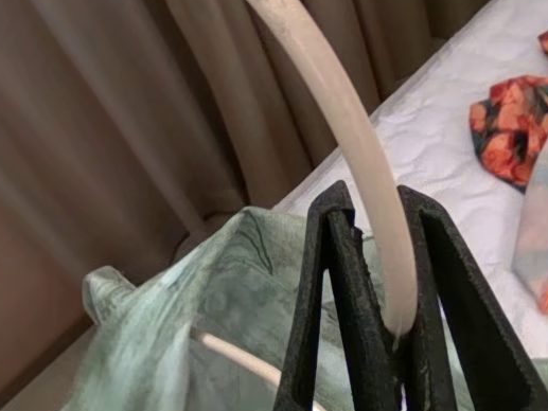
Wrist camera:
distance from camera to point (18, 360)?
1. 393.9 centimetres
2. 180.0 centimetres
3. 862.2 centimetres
2
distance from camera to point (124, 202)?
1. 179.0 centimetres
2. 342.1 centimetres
1
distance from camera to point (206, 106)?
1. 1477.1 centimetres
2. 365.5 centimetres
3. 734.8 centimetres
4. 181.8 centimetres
4
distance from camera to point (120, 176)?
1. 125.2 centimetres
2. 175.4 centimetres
2
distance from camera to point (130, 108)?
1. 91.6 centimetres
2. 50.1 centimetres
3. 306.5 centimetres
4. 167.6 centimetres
4
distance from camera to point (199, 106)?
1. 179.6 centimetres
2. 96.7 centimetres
1
